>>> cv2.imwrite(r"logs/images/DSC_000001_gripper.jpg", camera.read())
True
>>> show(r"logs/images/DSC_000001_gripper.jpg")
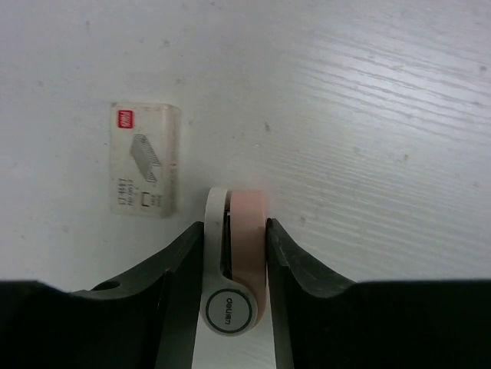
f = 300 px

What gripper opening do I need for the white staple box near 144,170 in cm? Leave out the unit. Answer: 3.2
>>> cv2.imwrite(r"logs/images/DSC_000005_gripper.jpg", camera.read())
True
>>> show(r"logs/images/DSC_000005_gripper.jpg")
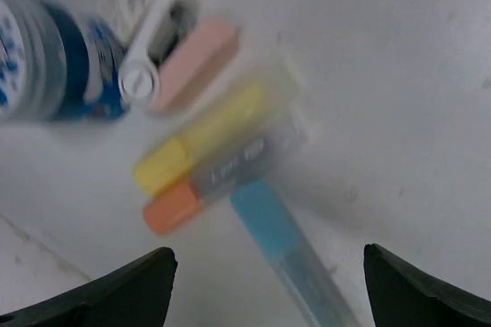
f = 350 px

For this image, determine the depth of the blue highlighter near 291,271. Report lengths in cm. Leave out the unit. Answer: 19.3
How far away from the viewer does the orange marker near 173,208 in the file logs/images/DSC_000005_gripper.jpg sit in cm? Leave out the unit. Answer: 20.9
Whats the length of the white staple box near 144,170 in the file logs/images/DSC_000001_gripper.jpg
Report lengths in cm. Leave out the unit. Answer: 5.3
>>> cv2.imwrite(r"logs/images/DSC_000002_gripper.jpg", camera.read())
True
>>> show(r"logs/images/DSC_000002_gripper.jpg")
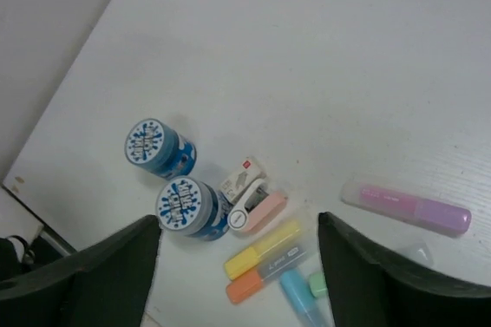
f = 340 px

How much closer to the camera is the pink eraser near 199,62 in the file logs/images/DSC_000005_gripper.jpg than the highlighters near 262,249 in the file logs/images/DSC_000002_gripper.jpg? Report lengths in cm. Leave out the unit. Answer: 19.8
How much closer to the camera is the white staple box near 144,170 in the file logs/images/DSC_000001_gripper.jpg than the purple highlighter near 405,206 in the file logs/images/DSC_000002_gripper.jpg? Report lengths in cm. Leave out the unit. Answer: 19.6
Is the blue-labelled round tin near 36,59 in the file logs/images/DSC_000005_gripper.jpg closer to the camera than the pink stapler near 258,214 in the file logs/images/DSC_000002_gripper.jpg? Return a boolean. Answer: true
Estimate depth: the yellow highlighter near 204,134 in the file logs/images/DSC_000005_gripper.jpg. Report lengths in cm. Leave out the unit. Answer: 19.5
